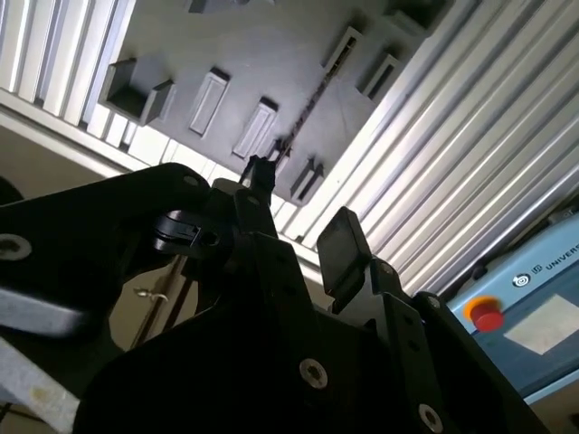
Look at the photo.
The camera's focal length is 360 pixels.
### Estimate the camera's range to point (422, 232). Reply in plain English.
From the lens, point (422, 232) is about 379 millimeters away.

### depth of point (49, 260)
Reply in plain English.
Point (49, 260) is at a depth of 64 millimeters.

### Less than 490 millimeters from the camera: is that where point (208, 174) is? Answer yes or no.
yes

### Let me know the depth of point (240, 151). Reply in plain English.
Point (240, 151) lies at roughly 323 millimeters from the camera.

### is point (555, 83) nearer to camera compared to point (251, 197)
Answer yes or no.
no

